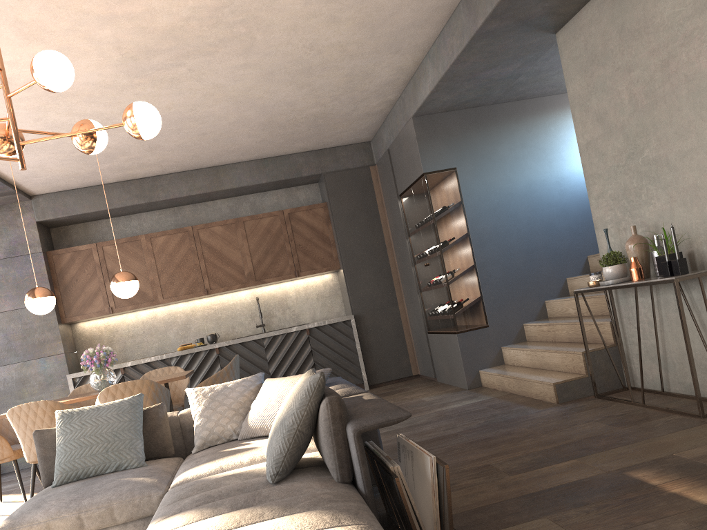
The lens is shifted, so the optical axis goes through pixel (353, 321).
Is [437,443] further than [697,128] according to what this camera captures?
Yes

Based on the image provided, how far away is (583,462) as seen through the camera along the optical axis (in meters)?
3.14

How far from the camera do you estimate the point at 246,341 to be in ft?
23.9

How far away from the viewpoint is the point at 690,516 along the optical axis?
227 cm

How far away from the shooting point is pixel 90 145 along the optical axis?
3352 millimetres

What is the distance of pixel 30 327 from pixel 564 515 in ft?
21.1

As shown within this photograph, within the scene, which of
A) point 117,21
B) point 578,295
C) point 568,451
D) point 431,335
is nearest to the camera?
point 568,451

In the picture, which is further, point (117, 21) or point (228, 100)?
point (228, 100)

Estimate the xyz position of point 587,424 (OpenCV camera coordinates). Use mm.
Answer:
(1484, 654, 3861)

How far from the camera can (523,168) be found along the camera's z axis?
6200 millimetres

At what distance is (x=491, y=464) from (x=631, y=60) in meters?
2.71

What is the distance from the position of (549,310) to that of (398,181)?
87.8 inches

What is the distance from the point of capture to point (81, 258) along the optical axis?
7.23 metres

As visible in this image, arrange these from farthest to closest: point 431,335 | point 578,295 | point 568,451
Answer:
point 431,335, point 578,295, point 568,451

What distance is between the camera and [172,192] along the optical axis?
287 inches

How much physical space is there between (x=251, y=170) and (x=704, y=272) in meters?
5.35

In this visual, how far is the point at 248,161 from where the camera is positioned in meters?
7.44

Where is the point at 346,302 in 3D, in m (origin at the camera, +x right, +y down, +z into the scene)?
(-0.08, -0.23, 7.81)

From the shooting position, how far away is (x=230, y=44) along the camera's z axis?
4374 millimetres

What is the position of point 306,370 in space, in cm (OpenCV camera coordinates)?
(-57, 60, 743)

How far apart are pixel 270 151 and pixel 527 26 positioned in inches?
143

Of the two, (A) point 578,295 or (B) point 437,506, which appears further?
(A) point 578,295

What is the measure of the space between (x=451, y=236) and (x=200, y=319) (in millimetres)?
3494
